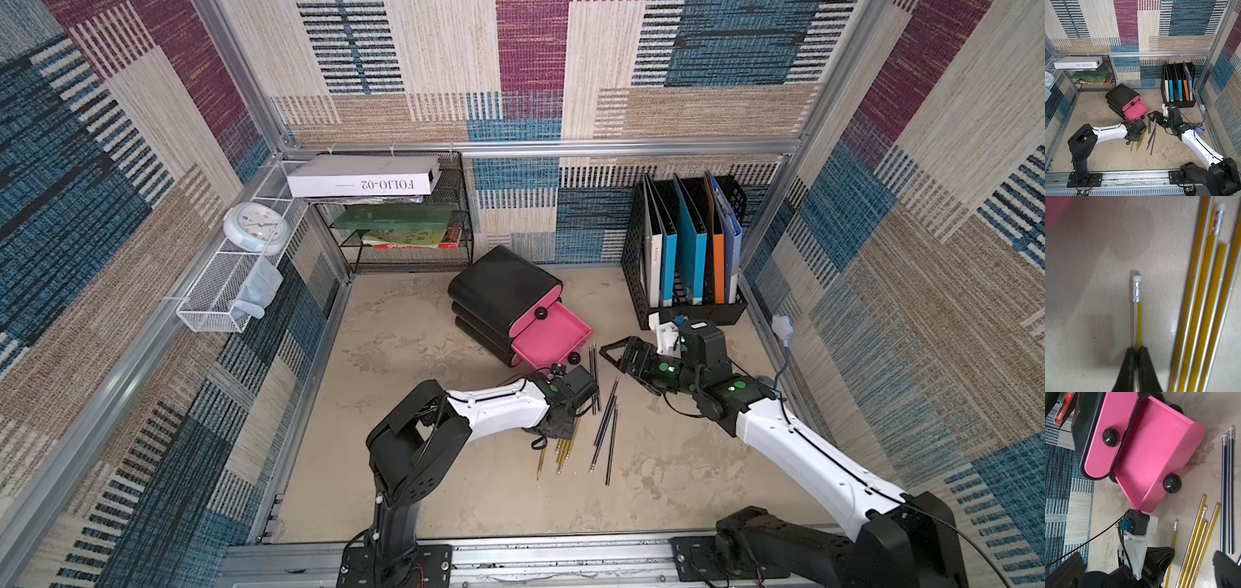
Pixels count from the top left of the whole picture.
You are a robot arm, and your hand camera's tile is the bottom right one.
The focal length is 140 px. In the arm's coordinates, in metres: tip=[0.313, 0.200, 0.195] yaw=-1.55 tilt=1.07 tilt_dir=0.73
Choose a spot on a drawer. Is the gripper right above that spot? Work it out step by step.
Drawer: pixel (1193, 447)
Where the gripper would land: (1240, 541)
Error right in the image ≈ -0.024 m
Error up in the image ≈ 0.135 m
Image right, in the arm's axes = (cos(yaw), sin(yaw)) = (cos(-1.55), sin(-1.55)) = (0.021, -1.000)
Image up, in the arm's axes = (-sin(yaw), cos(yaw)) = (1.000, 0.021)
Move = error right × image right + error up × image up = -0.024 × (0.021, -1.000) + 0.135 × (1.000, 0.021) = (0.134, 0.027) m
New position = tip + move = (0.313, 0.200) + (0.134, 0.027) = (0.447, 0.227) m
Length of the move = √(0.134² + 0.027²) = 0.137 m
Lined up (within 0.02 m)? 0.137 ≥ 0.02, so no
